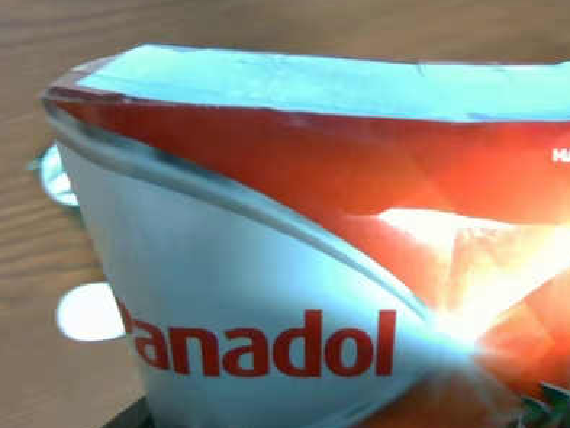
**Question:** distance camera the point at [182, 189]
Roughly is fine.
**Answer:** 5 cm

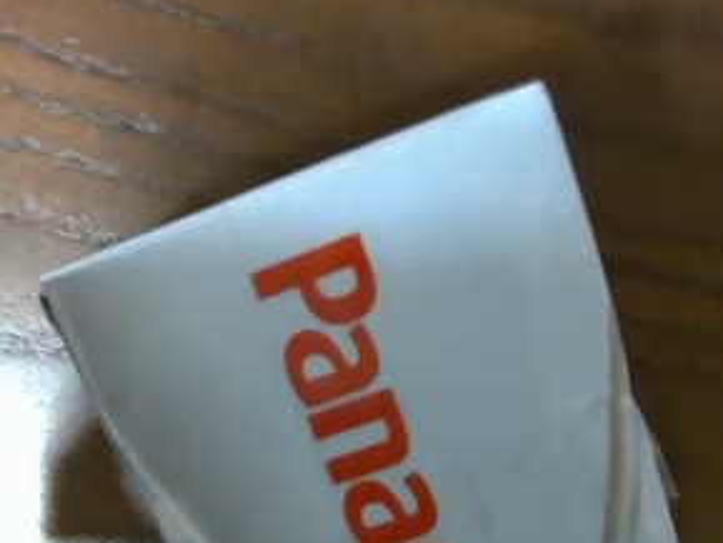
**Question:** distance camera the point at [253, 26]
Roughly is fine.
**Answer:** 10 cm

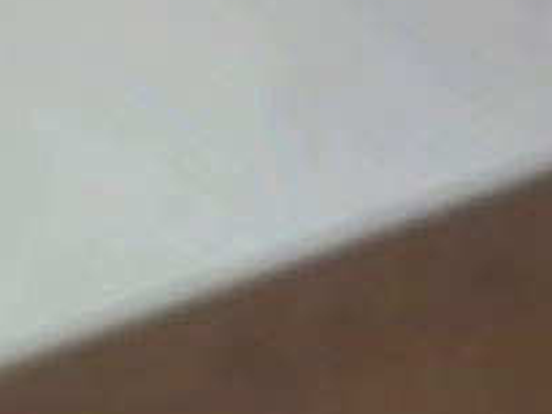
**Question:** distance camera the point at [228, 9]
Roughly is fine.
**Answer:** 70 cm

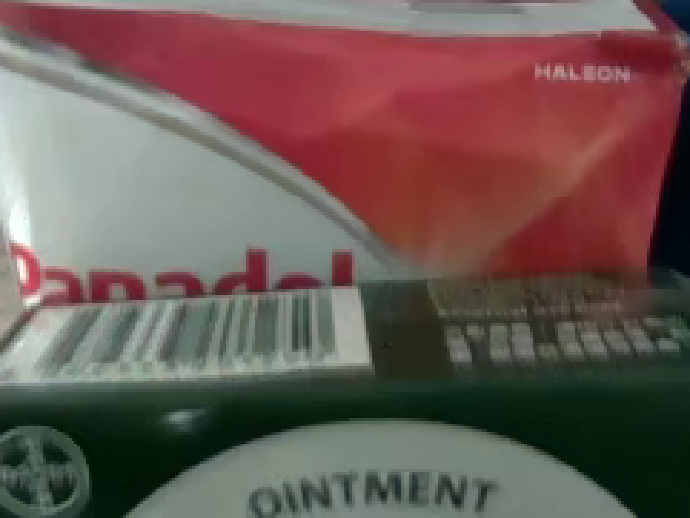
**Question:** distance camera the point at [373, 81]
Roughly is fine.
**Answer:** 9 cm

